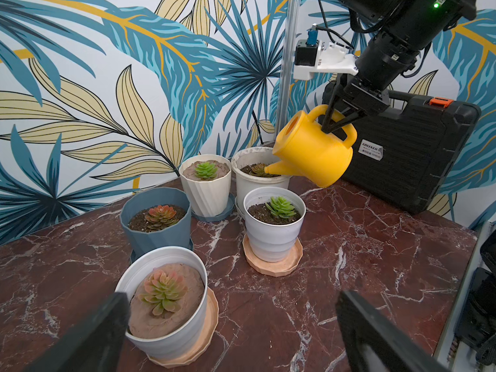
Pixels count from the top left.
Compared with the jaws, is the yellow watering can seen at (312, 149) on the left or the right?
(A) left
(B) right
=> B
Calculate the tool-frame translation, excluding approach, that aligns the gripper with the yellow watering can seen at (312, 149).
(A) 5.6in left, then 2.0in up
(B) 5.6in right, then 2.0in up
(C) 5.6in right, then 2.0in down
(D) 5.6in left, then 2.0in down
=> C
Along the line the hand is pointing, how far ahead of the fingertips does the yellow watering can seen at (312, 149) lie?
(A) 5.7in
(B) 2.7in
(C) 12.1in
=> C
